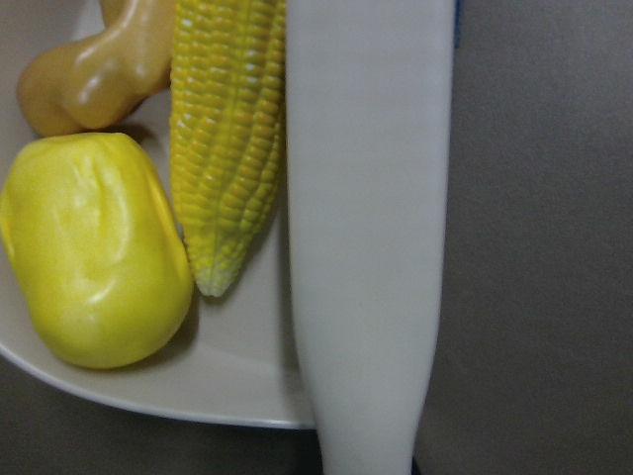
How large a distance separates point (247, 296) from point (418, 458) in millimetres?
97

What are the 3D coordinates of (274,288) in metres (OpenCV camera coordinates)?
(-0.018, 0.022, 0.190)

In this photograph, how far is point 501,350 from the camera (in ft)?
0.584

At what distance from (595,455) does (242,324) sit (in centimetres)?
14.4

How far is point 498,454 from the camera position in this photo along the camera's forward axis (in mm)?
178

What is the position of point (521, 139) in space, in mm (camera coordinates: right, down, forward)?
(78, -37, 175)

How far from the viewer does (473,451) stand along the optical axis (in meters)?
0.181

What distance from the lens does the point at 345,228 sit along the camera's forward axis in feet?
0.340

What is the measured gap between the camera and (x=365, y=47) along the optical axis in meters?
0.096

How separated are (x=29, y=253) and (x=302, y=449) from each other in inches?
5.37

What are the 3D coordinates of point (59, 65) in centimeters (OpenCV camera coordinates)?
(-9.9, -6.6, 17.6)

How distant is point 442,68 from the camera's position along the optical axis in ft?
0.324

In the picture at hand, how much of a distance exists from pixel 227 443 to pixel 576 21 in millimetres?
230

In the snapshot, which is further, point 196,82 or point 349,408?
point 196,82

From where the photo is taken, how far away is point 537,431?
174mm

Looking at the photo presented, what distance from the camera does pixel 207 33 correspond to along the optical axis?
14.6 centimetres

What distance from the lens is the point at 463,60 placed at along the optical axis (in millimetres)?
182

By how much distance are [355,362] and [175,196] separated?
94 millimetres

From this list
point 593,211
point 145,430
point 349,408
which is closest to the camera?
point 349,408

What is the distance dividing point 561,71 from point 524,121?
22mm

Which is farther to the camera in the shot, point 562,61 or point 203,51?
point 562,61

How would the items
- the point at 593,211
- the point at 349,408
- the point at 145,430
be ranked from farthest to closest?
1. the point at 145,430
2. the point at 593,211
3. the point at 349,408
